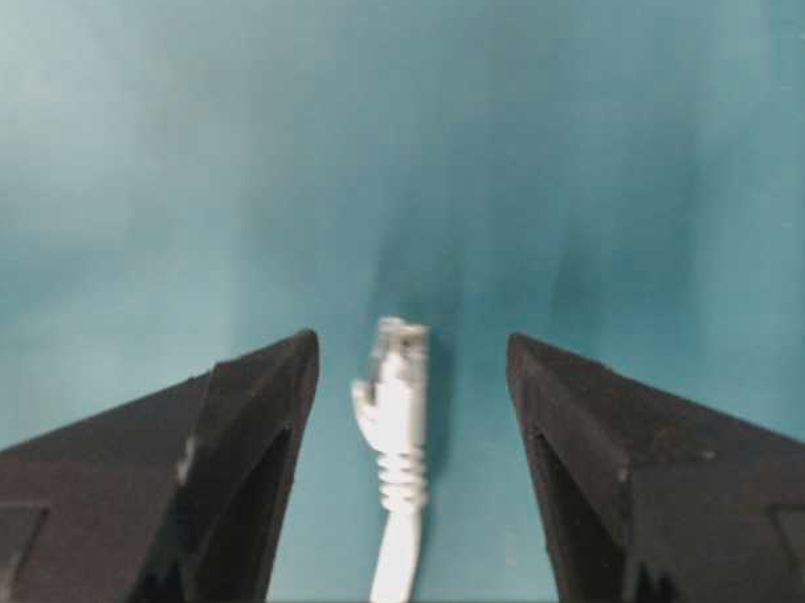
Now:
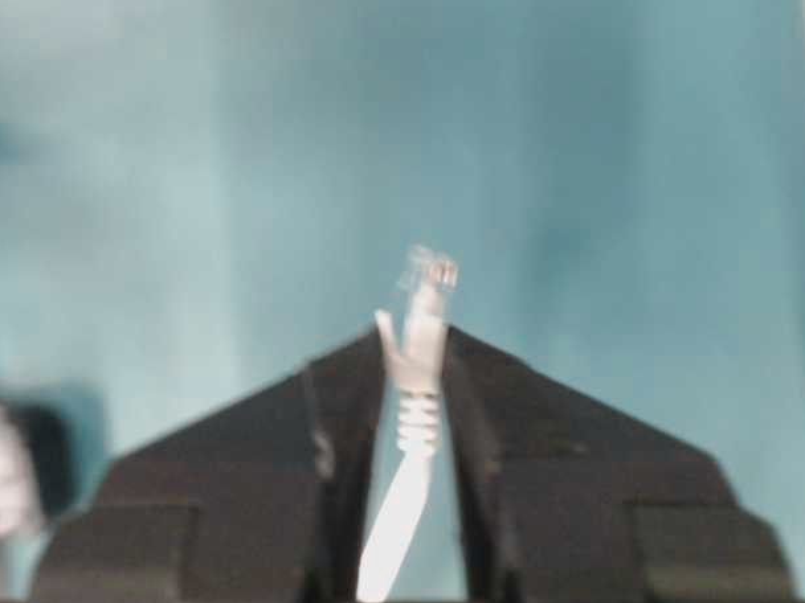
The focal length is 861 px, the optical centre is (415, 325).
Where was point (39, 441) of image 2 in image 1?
out of view
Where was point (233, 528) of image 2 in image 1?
on the gripper
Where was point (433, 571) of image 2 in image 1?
out of view
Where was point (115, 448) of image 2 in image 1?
out of view
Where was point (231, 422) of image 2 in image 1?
on the gripper
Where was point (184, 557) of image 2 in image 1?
on the gripper
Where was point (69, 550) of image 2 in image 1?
on the gripper
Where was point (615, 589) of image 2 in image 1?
on the gripper
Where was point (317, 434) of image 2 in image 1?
on the gripper
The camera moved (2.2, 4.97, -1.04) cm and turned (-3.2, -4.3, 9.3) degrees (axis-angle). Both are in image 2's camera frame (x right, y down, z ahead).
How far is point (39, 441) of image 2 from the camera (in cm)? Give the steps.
Match in image 1: out of view, so can't triangulate
Estimated depth ≈ 22.1 cm
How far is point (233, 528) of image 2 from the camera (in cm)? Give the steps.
Match in image 1: it moves with the camera, so can't triangulate
Estimated depth ≈ 7.4 cm
